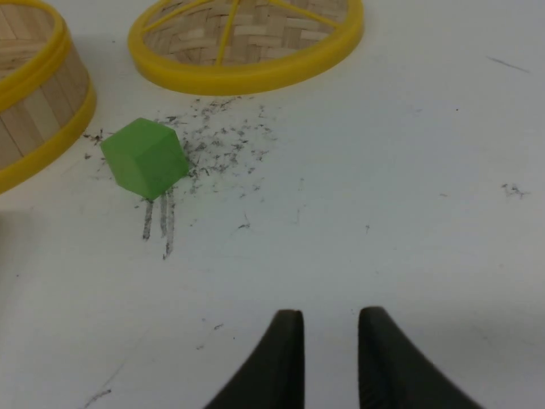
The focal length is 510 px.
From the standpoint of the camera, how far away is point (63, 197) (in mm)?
356

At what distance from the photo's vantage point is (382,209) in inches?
12.03

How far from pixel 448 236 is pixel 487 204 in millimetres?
36

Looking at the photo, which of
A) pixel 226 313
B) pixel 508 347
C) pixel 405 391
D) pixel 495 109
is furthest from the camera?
pixel 495 109

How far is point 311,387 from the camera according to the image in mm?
232

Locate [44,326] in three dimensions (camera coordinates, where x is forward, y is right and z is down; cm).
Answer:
(28.0, -11.9, 6.4)

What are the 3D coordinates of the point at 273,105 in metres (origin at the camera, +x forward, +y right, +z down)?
(0.405, 0.001, -0.078)

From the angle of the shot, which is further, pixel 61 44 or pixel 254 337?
pixel 61 44

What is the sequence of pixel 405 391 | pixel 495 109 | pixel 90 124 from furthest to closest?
pixel 90 124
pixel 495 109
pixel 405 391

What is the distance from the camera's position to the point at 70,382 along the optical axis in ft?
0.829

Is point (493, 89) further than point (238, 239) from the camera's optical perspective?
Yes

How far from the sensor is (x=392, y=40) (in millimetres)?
454

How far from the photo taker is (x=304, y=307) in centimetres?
26.4

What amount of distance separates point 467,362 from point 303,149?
0.184 meters

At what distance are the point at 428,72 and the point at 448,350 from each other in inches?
9.81

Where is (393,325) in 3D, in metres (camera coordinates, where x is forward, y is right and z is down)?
(0.101, 0.024, 0.024)

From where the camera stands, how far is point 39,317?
0.284 metres

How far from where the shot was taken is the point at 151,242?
31.4 cm

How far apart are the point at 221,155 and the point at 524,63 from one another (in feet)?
0.819

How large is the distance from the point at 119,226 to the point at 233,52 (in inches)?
7.20

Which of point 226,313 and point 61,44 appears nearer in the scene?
point 226,313

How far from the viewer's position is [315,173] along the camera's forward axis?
339mm

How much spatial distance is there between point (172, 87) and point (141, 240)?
6.72 inches
